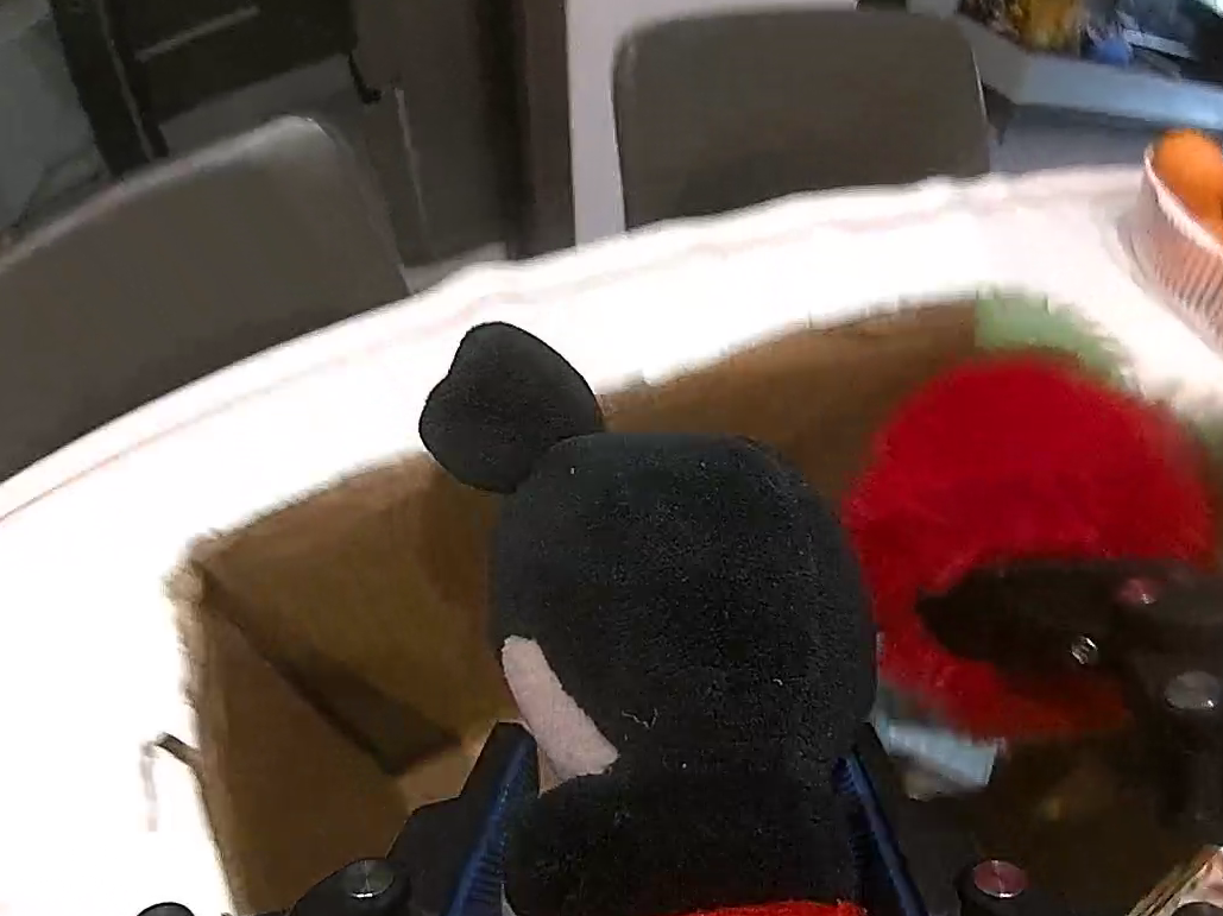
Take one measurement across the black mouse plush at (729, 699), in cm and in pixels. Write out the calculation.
Actual size ≈ 4.8 cm
Edge pixels: (532, 732), (873, 676)
Size in the image = √((873 - 532)² + (732 - 676)²) = 346 px
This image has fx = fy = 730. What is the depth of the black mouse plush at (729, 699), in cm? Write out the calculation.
Depth = focal length × actual size / size in the image = 730 × 4.8 / 346 = 10.1 cm
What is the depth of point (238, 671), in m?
0.138
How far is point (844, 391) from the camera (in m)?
0.191
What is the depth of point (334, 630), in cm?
17.0
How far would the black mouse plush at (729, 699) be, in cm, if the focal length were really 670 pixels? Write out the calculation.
Depth = focal length × actual size / size in the image = 670 × 4.8 / 346 = 9.3 cm
